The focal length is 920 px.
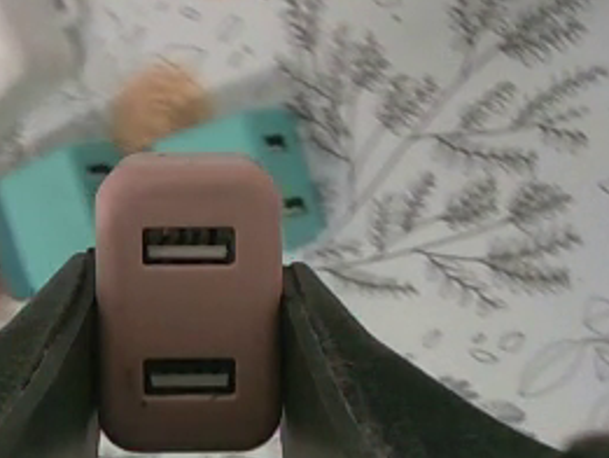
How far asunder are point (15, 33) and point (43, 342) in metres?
0.195

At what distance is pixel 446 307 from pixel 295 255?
46 millimetres

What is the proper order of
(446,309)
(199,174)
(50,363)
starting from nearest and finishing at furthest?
(50,363)
(199,174)
(446,309)

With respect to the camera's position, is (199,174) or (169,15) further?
(169,15)

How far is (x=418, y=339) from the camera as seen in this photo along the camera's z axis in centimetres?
25.6

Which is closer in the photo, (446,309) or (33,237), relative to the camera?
(446,309)

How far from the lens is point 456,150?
0.796 ft

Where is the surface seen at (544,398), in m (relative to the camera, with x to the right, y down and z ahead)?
(0.060, 0.042, 0.243)

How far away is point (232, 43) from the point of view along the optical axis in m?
0.269

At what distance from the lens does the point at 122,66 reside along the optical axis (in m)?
0.290

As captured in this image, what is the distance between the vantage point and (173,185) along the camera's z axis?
12.1cm

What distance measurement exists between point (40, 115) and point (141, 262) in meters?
0.204

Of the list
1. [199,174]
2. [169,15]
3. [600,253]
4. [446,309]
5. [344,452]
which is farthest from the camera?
[169,15]

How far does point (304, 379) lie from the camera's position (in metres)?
0.095

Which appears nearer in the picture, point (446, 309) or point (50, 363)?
point (50, 363)

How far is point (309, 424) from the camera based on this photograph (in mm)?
84

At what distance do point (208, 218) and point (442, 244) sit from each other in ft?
0.445

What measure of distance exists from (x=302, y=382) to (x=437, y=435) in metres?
0.017

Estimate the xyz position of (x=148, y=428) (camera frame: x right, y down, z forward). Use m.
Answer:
(-0.021, 0.027, 0.123)

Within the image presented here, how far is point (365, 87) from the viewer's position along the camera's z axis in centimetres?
25.2

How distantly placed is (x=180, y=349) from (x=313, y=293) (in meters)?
0.019

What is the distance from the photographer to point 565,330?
237 mm

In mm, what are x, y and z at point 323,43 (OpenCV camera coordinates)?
(5, -52, 255)
